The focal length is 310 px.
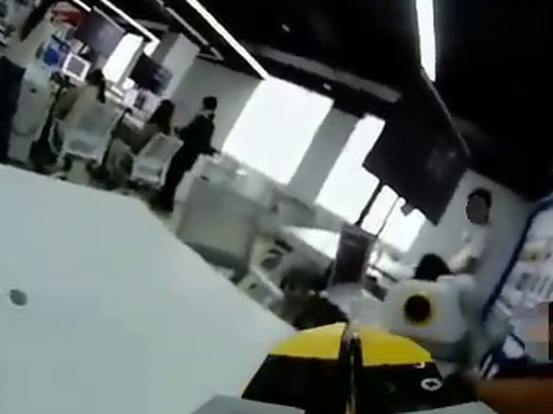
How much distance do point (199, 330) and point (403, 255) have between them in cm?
403.5

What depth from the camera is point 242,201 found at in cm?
173.5

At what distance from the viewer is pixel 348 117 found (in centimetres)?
513.2

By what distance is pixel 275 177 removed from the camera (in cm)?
546.0

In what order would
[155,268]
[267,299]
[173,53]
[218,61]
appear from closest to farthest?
[155,268] < [267,299] < [173,53] < [218,61]

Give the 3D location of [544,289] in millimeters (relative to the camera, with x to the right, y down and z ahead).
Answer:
(2363, 845, 2000)

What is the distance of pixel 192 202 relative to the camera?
1606 millimetres

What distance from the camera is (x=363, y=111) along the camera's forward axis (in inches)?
198.86

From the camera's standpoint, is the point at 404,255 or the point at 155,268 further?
the point at 404,255

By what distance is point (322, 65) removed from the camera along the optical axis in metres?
4.303

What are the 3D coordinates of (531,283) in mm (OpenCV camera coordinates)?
(2553, 885, 2369)

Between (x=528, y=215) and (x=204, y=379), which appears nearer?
(x=204, y=379)

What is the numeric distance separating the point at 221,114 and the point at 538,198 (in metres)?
5.855

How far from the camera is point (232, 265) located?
5.470 ft

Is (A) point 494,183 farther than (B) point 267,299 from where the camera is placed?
Yes

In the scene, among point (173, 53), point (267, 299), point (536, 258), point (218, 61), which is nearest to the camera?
point (267, 299)

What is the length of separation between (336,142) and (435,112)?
171.90 inches

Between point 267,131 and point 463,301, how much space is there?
5.621 metres

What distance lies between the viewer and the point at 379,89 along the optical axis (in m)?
3.995

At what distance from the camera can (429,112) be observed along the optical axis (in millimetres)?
866

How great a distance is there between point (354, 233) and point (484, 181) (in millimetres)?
4035

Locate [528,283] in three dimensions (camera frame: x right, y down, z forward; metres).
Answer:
(2.591, 0.906, 2.452)

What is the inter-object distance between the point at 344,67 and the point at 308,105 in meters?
1.434
